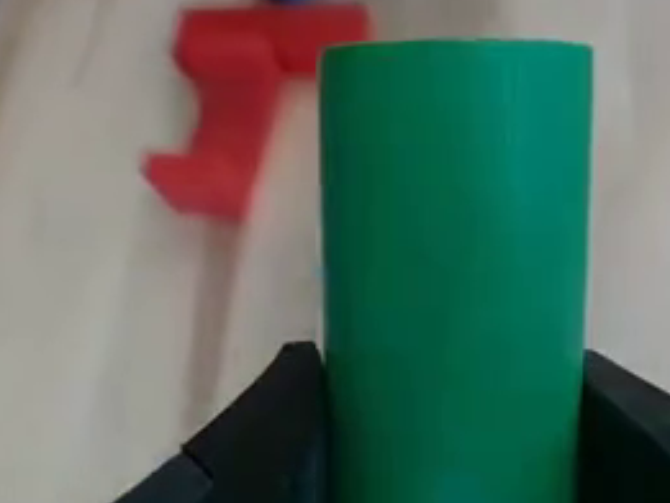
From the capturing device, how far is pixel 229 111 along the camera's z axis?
307mm

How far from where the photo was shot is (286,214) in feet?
0.982

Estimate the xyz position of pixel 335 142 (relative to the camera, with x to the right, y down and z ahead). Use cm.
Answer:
(0.0, -1.1, 8.5)

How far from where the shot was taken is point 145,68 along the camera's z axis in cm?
34.5

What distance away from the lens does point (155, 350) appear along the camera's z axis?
289 millimetres

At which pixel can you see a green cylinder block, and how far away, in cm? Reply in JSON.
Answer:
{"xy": [455, 314], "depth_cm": 8.0}

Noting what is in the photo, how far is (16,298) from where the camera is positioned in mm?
312

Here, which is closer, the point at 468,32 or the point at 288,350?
the point at 288,350

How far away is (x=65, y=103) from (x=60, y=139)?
17mm

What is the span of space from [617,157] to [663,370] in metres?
0.075

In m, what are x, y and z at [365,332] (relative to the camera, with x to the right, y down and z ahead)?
(0.003, 0.008, 0.085)

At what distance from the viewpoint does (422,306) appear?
0.081 metres

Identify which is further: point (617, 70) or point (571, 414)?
point (617, 70)

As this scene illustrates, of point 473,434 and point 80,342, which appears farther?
point 80,342

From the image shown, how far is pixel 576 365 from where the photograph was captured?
87 mm

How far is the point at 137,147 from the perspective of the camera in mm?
328

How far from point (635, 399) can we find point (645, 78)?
23.0 centimetres

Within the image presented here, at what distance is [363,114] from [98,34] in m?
0.307
